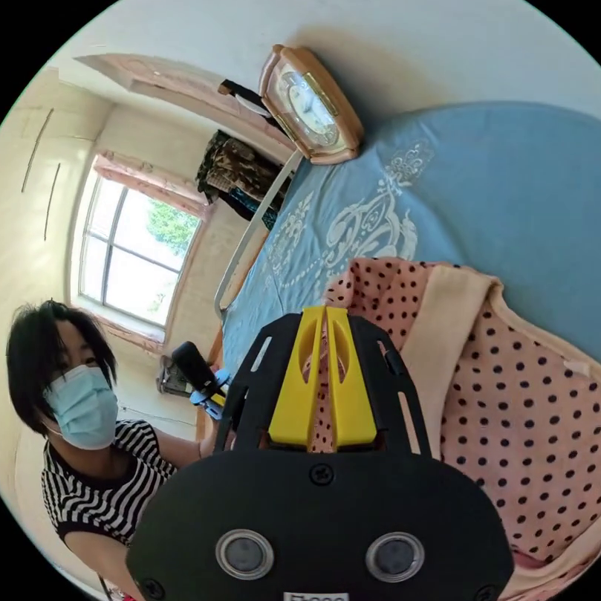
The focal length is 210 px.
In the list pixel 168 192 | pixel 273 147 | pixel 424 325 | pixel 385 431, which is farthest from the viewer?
pixel 168 192

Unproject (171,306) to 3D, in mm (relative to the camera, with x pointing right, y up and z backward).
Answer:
(-2679, -83, -3884)

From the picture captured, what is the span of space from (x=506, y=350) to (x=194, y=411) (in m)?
5.659

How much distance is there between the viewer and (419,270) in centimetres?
21.0

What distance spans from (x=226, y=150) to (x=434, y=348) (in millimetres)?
2700

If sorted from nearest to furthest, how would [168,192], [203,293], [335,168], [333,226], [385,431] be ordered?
[385,431] → [333,226] → [335,168] → [168,192] → [203,293]

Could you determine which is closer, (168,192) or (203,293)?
(168,192)

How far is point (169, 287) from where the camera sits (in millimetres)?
3823

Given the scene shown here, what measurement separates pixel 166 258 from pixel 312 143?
12.425ft

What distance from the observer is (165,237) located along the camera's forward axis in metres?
3.286

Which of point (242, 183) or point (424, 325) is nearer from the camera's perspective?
point (424, 325)

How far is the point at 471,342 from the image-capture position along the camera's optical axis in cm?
14.9

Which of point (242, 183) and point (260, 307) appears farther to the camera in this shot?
point (242, 183)

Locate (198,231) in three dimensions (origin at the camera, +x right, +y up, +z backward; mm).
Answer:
(-1770, 1199, -3307)

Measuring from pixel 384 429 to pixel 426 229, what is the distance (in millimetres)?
273

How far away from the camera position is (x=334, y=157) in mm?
628

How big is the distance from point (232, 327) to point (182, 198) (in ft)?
10.039

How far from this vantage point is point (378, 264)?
25.3 cm

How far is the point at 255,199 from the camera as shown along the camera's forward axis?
8.128ft

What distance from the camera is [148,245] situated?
3.289m

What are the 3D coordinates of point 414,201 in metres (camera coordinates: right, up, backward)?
(0.176, 0.160, -0.277)

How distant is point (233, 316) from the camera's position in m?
1.029

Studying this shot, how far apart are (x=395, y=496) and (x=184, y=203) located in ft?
12.556
